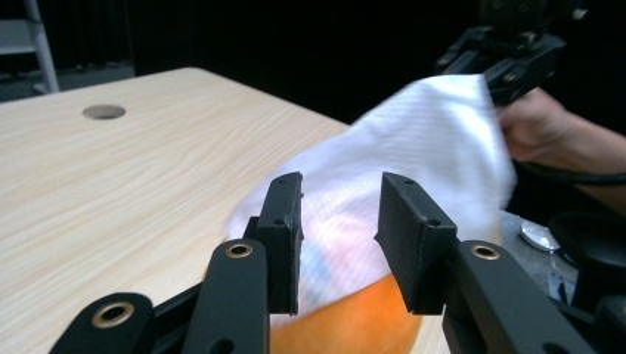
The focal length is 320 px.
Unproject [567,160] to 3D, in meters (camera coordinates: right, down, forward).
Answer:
(0.237, -0.016, 0.296)

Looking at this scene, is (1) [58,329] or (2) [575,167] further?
(2) [575,167]

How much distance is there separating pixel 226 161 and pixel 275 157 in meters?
0.06

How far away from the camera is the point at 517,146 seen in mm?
288

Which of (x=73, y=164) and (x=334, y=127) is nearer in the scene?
(x=73, y=164)

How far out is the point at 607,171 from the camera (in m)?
0.29

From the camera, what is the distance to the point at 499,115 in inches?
9.09

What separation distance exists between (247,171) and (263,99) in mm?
237

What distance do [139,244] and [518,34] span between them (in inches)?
13.10

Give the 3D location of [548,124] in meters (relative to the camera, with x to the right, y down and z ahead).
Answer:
(0.187, -0.042, 0.252)

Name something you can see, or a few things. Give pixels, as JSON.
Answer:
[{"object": "wipe", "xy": [414, 148]}]

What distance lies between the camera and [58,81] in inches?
74.06

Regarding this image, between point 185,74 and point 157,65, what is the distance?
0.99 m

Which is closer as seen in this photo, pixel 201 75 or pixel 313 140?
pixel 313 140

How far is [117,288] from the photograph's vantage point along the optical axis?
22.7cm

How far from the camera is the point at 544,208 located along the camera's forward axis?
1411 mm

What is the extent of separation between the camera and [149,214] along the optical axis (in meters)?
0.29

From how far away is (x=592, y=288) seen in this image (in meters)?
0.33
